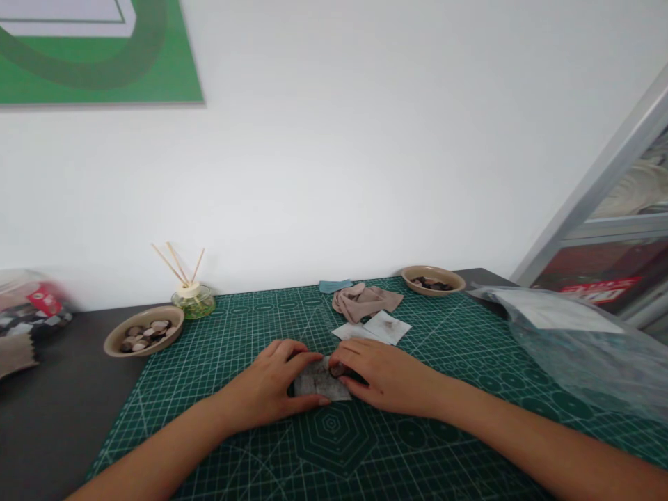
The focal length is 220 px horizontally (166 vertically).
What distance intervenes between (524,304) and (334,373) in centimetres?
35.5

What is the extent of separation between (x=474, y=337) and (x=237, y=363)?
0.374 metres

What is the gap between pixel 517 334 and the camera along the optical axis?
394 millimetres

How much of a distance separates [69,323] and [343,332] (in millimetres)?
528

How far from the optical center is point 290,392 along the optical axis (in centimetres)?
27.2

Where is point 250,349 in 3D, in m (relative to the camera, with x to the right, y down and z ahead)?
(-0.132, 0.208, 0.322)

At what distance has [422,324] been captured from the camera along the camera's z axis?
0.412 m

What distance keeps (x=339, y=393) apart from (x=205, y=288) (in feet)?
1.006

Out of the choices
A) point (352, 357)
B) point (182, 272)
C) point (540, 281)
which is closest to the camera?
point (352, 357)

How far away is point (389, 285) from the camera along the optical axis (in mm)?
521

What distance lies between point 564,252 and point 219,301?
4.446 feet

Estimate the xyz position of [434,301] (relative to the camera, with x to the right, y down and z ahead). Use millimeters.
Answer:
(194, 136, 477)

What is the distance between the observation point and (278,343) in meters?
0.298

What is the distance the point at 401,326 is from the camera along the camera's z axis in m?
0.401

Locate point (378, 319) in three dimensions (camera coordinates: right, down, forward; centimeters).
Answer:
(7.5, 16.3, 40.6)

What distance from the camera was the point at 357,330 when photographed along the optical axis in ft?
1.242

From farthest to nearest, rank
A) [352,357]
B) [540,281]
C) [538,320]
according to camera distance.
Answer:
[540,281] → [538,320] → [352,357]

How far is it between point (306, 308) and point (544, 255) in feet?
2.021

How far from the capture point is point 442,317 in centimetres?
43.1

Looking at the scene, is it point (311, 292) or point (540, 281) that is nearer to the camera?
point (311, 292)

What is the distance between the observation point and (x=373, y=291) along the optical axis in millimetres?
448

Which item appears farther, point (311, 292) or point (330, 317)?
point (311, 292)

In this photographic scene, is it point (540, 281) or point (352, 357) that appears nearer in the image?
point (352, 357)
